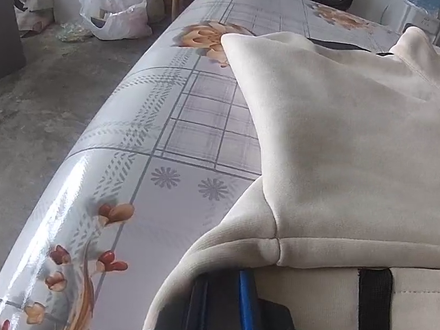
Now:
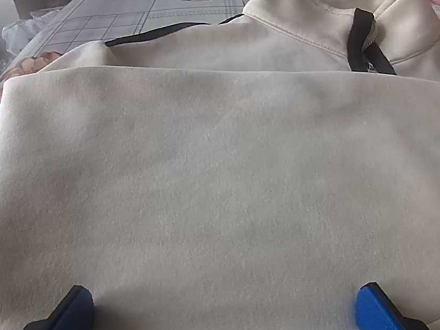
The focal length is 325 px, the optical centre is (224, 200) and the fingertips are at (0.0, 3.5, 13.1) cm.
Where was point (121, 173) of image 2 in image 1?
[362, 131]
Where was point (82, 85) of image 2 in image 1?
[312, 63]
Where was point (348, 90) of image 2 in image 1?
out of view
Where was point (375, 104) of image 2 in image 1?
out of view
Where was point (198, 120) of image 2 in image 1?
[393, 115]
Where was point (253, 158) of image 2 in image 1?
[428, 148]
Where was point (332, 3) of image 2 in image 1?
out of view
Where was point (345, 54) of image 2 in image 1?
out of view
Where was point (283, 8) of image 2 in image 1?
[421, 59]
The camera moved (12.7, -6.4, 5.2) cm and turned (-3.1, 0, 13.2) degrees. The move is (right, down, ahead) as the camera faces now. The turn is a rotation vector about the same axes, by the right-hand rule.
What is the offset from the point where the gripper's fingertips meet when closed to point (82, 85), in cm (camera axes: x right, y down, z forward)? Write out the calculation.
Same point in image 1: (312, 63)
Lens distortion: too large to triangulate
Depth by eye ≈ 17.5 cm
Right of the camera ≈ -8.6 cm
Down from the camera ≈ -6.9 cm
From the fingertips = (right, down, depth) − fingertips = (-8.6, -6.9, 17.5) − (0.0, 3.5, 13.1) = (-8.6, -10.4, 4.4) cm
Between the fingers? no
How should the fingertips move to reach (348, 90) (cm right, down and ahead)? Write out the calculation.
Same point in image 1: out of view, so can't triangulate
Depth by eye ≈ 17.5 cm
Right of the camera ≈ 7.3 cm
Down from the camera ≈ -6.5 cm
From the fingertips = (right, down, depth) − fingertips = (7.3, -6.5, 17.5) − (0.0, 3.5, 13.1) = (7.3, -10.0, 4.4) cm
Between the fingers? no
